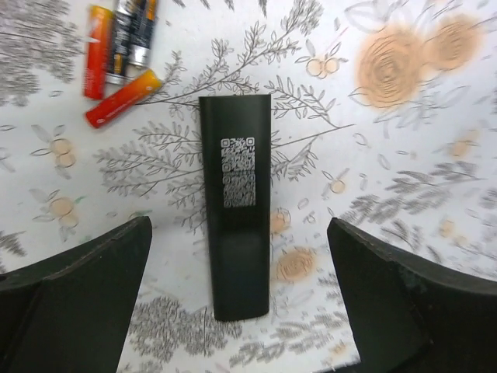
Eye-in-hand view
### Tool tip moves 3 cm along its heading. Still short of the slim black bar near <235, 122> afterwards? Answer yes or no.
yes

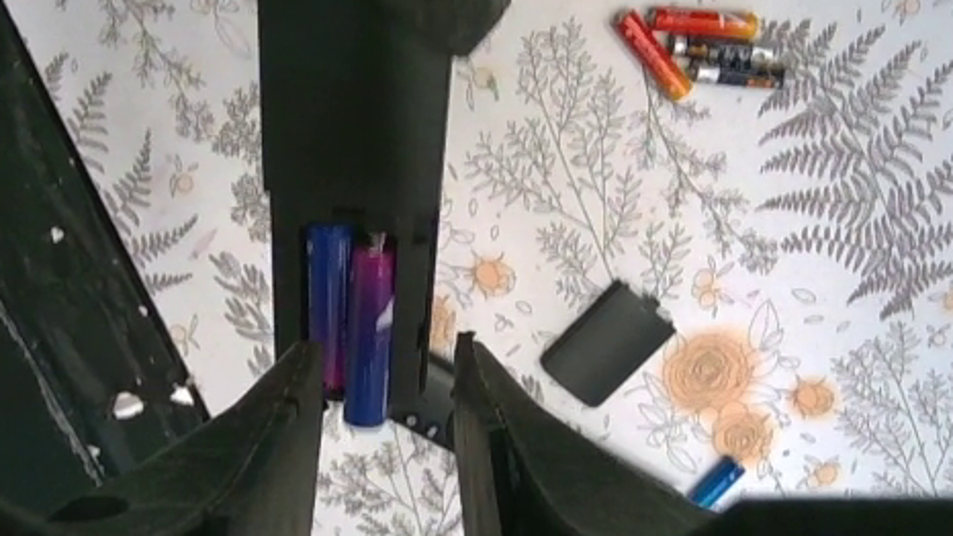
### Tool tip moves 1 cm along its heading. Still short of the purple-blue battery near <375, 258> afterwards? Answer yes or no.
yes

